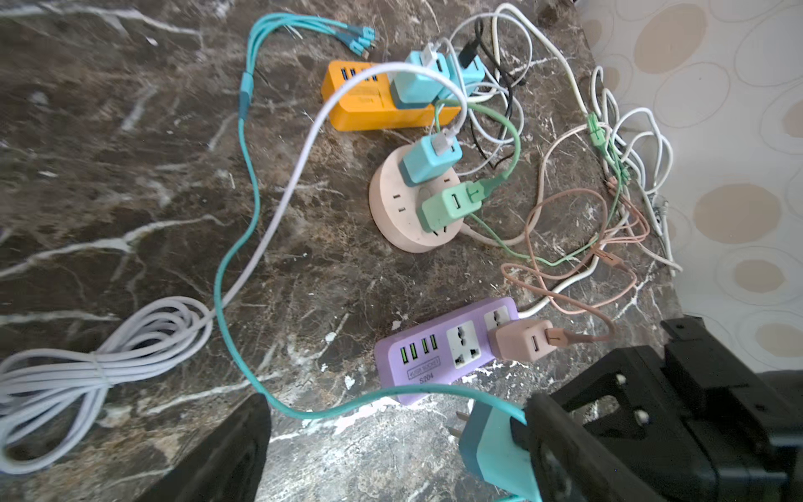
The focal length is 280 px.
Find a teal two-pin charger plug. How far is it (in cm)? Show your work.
Position in the image: (490, 452)
Endpoints: (470, 471), (519, 446)
Size in pixels = √((519 - 470)² + (471 - 446)²) = 55 px
Physical size ≈ 3.3 cm
Depth = focal length · physical size / size in pixels = 280 · 3.3 / 55 = 16.8 cm
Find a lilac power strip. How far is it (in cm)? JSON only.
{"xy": [387, 369], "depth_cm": 23.3}
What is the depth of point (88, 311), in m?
0.177
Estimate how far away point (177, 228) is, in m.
0.206
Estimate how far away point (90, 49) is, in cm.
20.4
